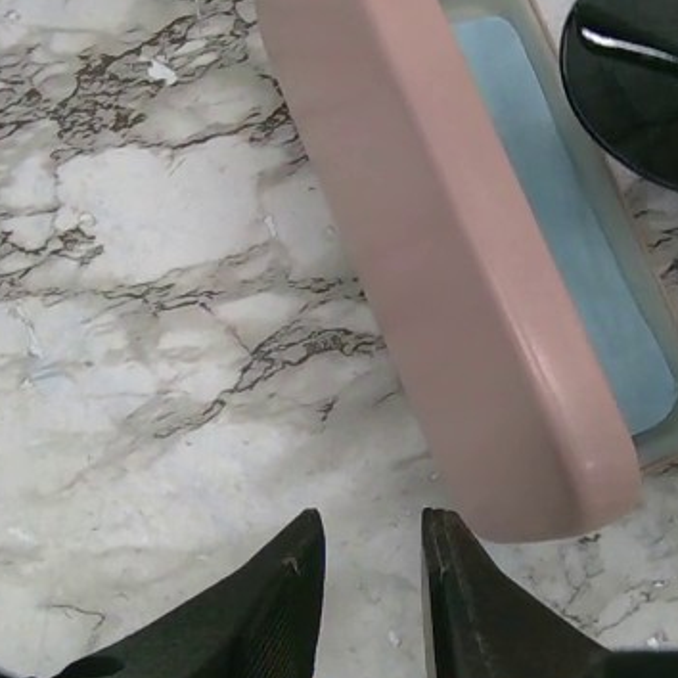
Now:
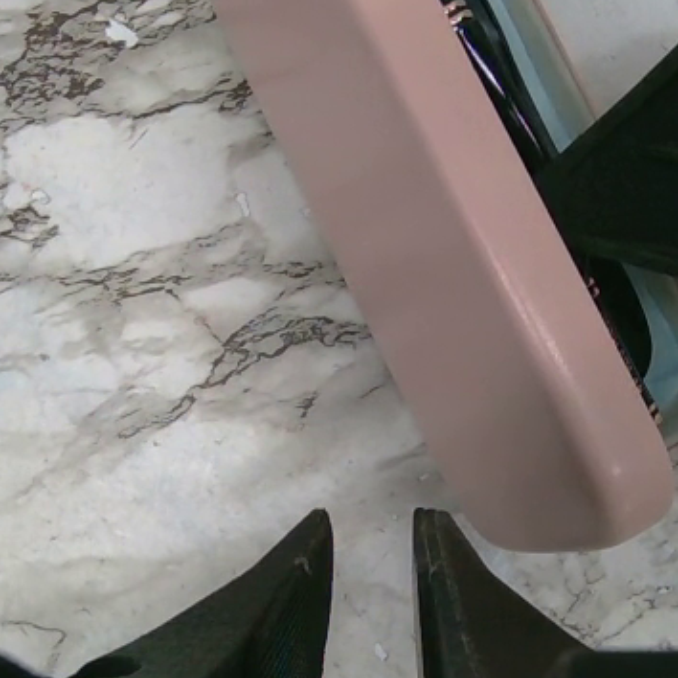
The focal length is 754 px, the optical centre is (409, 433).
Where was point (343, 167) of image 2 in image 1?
[363, 192]
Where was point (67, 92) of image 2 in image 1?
[113, 126]
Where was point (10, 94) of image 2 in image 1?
[62, 128]
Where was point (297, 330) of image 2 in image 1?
[319, 340]
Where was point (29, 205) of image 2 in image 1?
[77, 227]
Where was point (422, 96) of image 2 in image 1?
[433, 131]
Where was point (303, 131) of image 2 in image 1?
[327, 160]
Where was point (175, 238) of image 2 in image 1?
[208, 256]
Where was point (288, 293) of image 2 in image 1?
[310, 307]
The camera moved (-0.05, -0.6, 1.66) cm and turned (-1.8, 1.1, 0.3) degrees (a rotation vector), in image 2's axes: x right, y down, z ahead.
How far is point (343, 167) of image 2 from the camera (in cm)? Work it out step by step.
Match in image 1: (363, 192)
Lens distortion: small
Corrected for the turn = (363, 192) rotated by (1.8, -1.1, -0.3) degrees = (347, 166)
Parallax in x = 347 - 343 = 4 px, too small to triangulate
Estimated depth ≈ 15.3 cm
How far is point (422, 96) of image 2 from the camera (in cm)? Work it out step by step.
Match in image 1: (433, 131)
Lens distortion: small
Corrected for the turn = (433, 131) rotated by (1.8, -1.1, -0.3) degrees = (417, 103)
Parallax in y = 103 - 96 = 7 px, too small to triangulate
Estimated depth ≈ 12.2 cm
